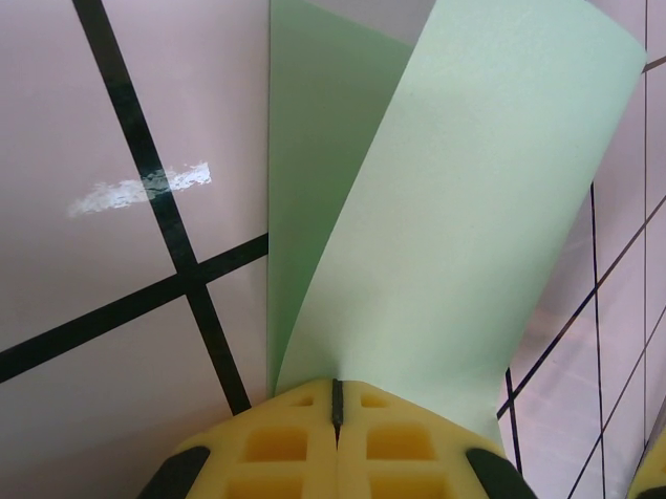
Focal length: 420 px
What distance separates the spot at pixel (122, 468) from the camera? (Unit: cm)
6.7 centimetres
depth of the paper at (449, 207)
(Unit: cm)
12.1 centimetres
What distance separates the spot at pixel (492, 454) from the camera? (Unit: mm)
61 millimetres
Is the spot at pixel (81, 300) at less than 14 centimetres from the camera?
yes
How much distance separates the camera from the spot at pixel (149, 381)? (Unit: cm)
6.9 centimetres
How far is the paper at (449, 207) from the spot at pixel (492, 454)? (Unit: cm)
7.4 centimetres
